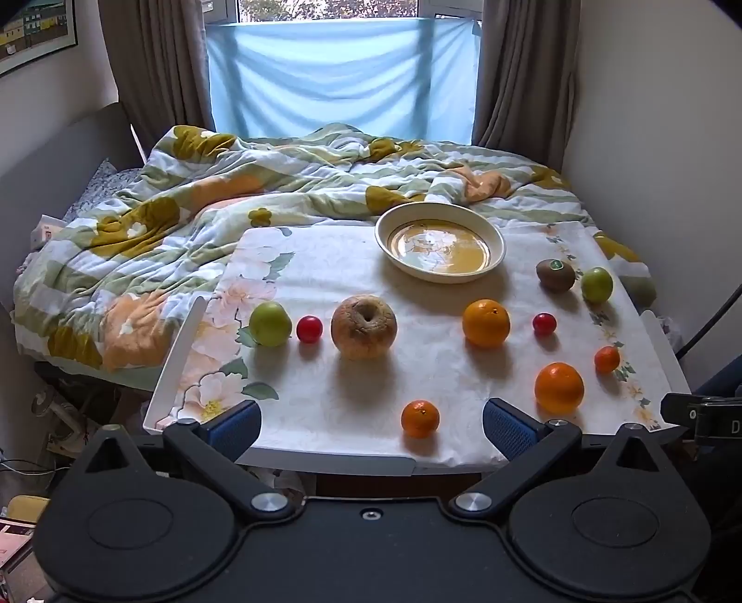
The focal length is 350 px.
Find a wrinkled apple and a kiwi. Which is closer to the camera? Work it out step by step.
Wrinkled apple: at (364, 327), depth ≈ 34.3 cm
Kiwi: at (555, 275), depth ≈ 43.9 cm
Compare the depths: 34.3 < 43.9
Closer: wrinkled apple
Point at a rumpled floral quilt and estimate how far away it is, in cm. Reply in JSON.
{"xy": [186, 204], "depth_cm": 90.9}
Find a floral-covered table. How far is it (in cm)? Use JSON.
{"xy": [325, 260], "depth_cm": 49.7}
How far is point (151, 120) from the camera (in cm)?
117.3
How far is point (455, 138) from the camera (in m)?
1.532
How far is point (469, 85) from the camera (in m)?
1.317
